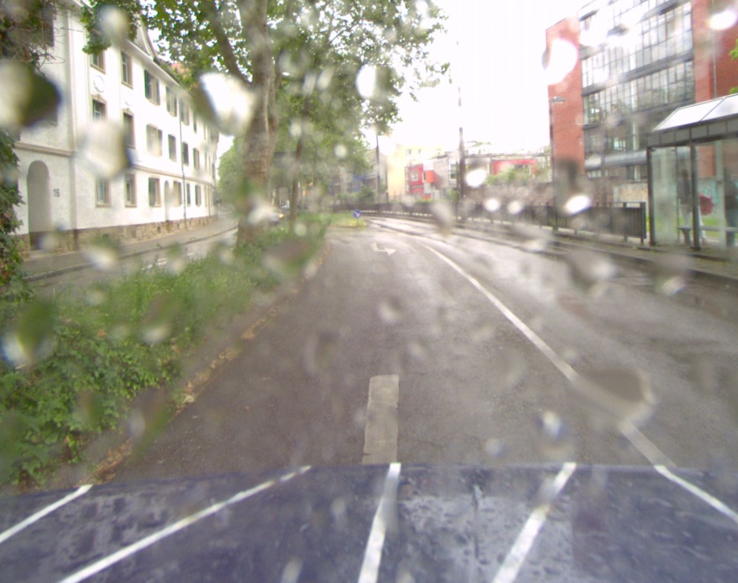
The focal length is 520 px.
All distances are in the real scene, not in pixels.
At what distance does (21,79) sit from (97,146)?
67.8ft

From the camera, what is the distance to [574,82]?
43627 mm

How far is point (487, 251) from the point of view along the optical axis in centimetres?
1518

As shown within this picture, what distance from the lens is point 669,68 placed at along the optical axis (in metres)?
33.9

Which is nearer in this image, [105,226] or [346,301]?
[346,301]

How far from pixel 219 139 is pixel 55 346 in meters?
62.4

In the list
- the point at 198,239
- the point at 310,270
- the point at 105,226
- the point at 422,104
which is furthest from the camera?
the point at 198,239

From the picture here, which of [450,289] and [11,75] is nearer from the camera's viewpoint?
[11,75]

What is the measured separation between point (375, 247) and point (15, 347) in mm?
15039

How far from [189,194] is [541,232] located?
2772 cm

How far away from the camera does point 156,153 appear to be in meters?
29.3

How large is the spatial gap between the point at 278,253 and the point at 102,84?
1687 centimetres

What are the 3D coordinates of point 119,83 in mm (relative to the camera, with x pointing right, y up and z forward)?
(-11804, 9843, 23823)

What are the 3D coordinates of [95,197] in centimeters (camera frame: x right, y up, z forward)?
(-1134, 399, 2174)

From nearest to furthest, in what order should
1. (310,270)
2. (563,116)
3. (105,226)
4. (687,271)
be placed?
(687,271) → (310,270) → (105,226) → (563,116)

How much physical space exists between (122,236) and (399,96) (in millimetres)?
14869

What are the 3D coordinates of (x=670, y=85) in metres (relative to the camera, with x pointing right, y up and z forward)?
(21.11, 14.28, 33.23)

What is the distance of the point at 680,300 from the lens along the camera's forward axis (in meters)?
7.66

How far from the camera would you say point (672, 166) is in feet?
33.9

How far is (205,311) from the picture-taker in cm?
587

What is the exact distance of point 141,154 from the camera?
26784 mm

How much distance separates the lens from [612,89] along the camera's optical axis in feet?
128
